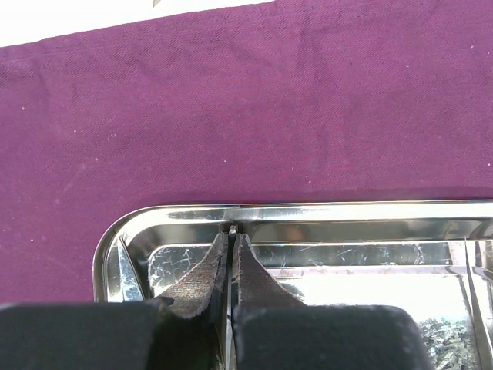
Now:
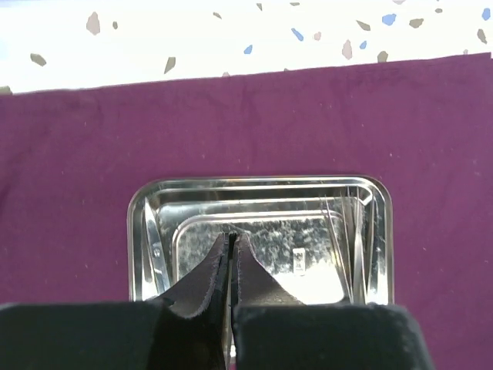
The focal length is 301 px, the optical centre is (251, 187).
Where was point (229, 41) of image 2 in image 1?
out of view
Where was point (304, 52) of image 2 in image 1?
out of view
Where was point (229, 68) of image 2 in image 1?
out of view
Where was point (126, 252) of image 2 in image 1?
hidden
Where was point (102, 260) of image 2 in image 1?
hidden
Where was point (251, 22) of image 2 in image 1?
out of view
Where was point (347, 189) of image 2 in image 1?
out of view
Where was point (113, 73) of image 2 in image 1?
[60, 11]
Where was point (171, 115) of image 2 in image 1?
[165, 85]
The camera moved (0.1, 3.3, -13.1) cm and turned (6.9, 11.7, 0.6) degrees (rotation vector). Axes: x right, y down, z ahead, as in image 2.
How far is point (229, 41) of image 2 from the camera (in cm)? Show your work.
In image 1: out of view, so can't triangulate
Depth ≈ 27.8 cm
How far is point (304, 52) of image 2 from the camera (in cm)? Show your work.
In image 1: out of view, so can't triangulate
Depth ≈ 29.1 cm
